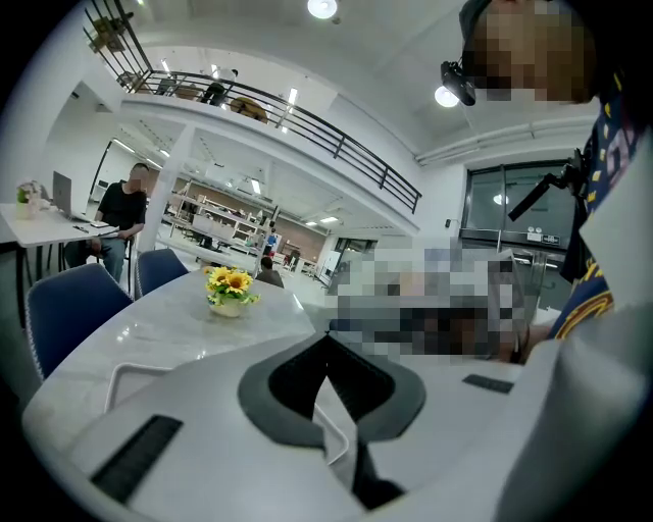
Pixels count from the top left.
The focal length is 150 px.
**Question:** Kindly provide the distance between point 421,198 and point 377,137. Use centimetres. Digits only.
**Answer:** 208.1

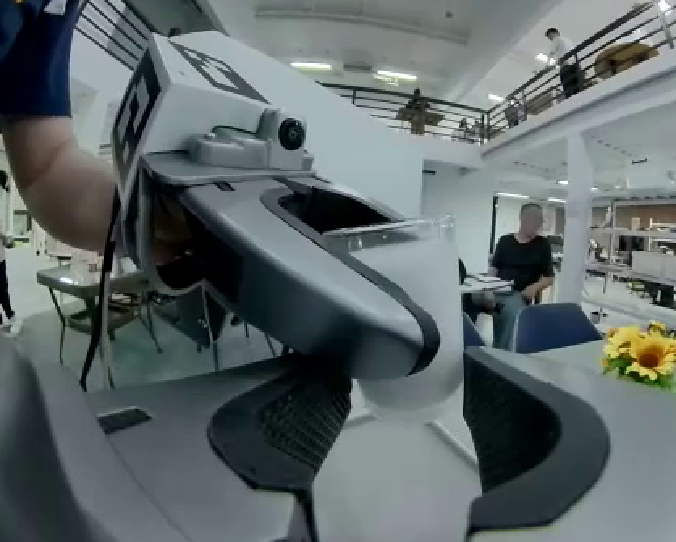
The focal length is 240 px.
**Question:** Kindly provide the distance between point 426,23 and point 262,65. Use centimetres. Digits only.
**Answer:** 411.5

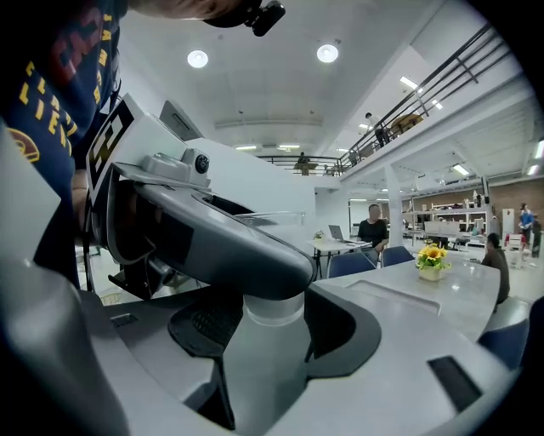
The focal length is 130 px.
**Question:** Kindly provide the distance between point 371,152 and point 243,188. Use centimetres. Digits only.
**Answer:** 393.8

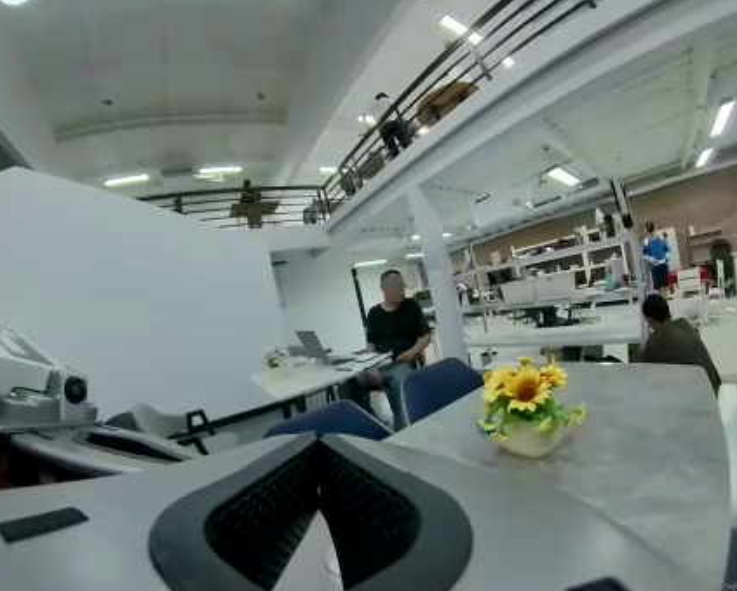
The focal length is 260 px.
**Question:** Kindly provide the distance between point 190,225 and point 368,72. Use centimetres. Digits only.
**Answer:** 393.0

